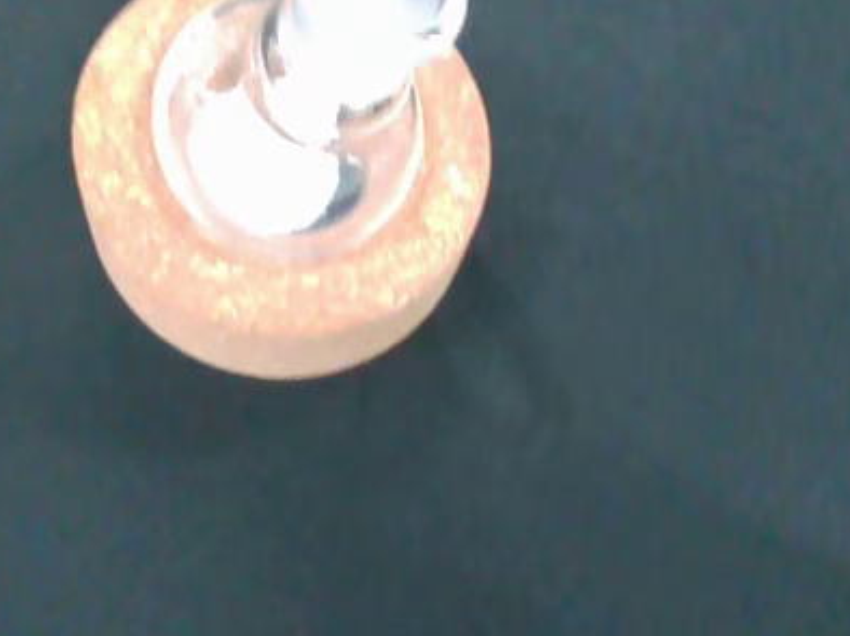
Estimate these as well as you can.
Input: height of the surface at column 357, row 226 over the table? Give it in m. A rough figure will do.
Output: Its height is 0.03m.
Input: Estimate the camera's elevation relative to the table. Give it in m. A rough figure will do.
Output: It's 0.26m up.
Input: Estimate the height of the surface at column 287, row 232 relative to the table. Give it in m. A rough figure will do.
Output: It's 0.03m up.
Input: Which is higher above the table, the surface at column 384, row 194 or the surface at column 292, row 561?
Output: It's the surface at column 384, row 194.
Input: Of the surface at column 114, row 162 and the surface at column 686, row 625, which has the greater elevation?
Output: It's the surface at column 114, row 162.
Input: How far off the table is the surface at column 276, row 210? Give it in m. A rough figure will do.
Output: Its height is 0.03m.
